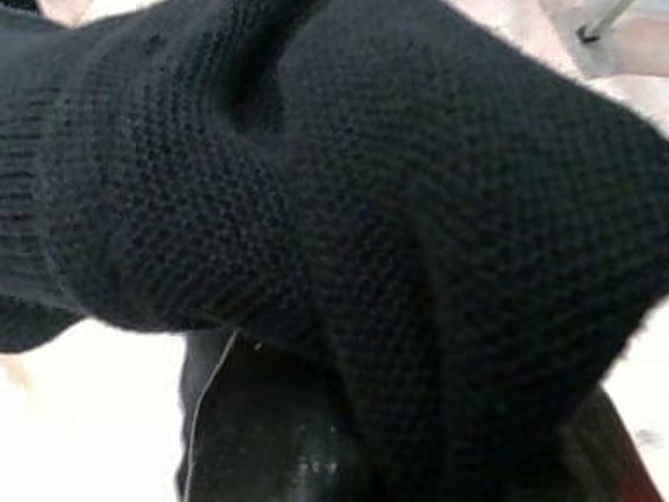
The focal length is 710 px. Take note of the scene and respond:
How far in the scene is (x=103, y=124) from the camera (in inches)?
2.28

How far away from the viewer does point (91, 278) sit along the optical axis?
0.193 feet

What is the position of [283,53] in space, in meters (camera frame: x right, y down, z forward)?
(-0.005, -0.018, 0.064)

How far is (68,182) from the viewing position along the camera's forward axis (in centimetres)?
5.8

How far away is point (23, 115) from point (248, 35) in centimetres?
2.3

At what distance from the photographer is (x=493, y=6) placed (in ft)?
3.748

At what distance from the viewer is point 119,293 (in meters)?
0.059

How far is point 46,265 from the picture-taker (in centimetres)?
6.3

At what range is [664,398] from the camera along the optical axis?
0.777m

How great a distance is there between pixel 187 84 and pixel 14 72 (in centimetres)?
2.3

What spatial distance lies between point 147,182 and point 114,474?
2.474 feet

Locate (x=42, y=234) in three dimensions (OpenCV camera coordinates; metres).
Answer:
(-0.026, -0.001, 0.060)

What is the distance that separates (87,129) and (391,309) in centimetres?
3.0

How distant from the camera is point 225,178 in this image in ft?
0.183

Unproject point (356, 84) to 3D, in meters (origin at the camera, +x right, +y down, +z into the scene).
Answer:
(0.002, -0.013, 0.056)

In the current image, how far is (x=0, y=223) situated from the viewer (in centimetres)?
6.5
